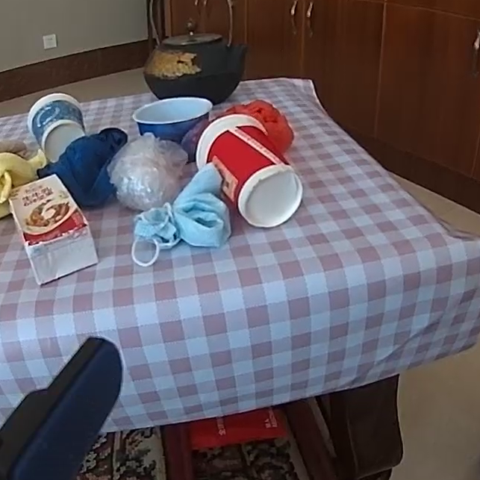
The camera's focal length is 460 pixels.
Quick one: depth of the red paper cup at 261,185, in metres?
Its depth is about 0.334 metres.

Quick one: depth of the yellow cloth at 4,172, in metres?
Its depth is about 0.332 metres.

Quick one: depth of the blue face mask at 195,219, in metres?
Its depth is about 0.331 metres.

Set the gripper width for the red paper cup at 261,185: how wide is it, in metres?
Around 0.053 metres, I'd say.

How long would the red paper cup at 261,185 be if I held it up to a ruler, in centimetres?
It measures roughly 10.2 centimetres.

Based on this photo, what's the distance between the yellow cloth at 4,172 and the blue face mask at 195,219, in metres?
Looks like 0.184 metres.

